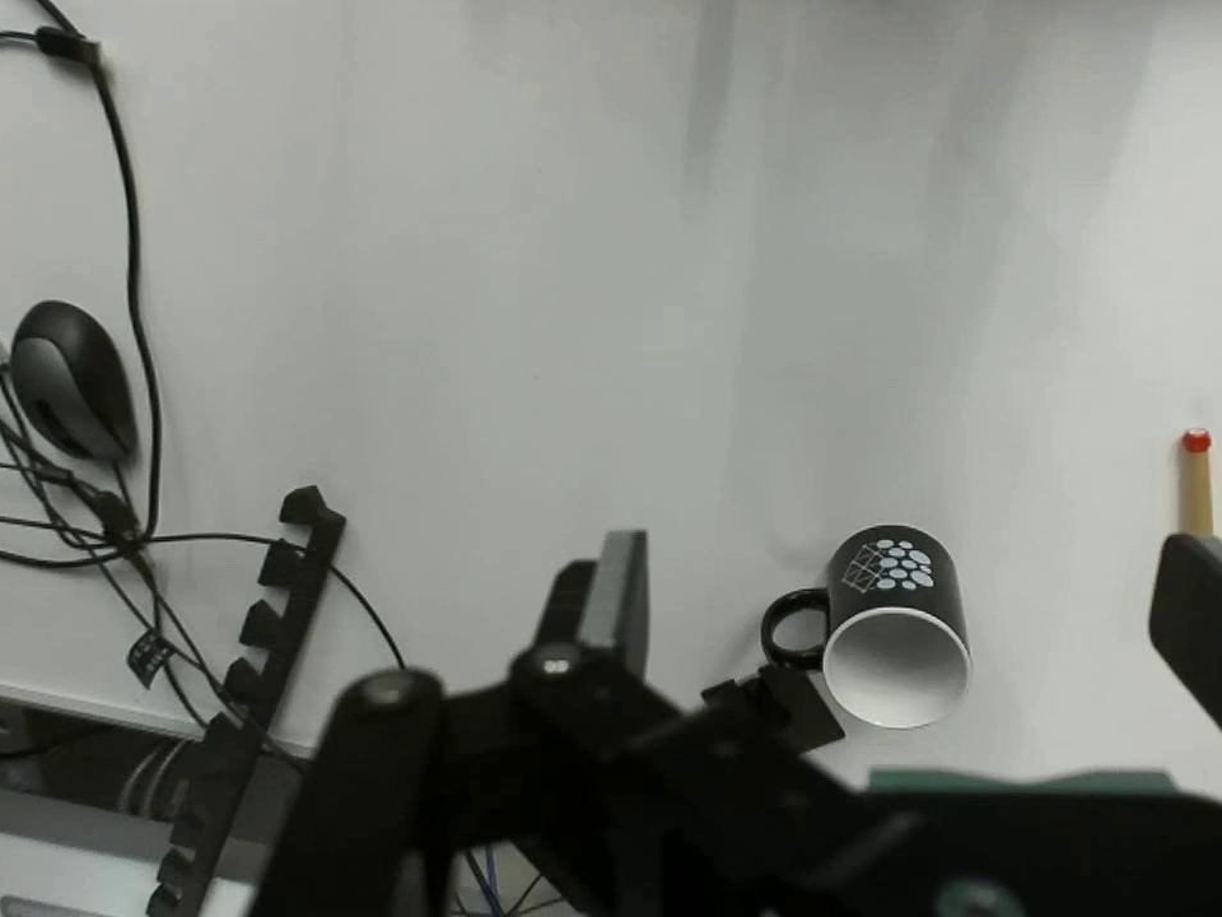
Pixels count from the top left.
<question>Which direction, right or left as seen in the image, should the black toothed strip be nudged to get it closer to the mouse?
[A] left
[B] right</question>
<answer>[A] left</answer>
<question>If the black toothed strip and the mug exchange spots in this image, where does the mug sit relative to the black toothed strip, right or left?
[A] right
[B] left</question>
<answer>[B] left</answer>
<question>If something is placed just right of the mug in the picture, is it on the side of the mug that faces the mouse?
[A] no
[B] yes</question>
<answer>[A] no</answer>
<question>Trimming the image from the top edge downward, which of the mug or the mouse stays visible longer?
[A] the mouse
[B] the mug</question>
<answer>[B] the mug</answer>
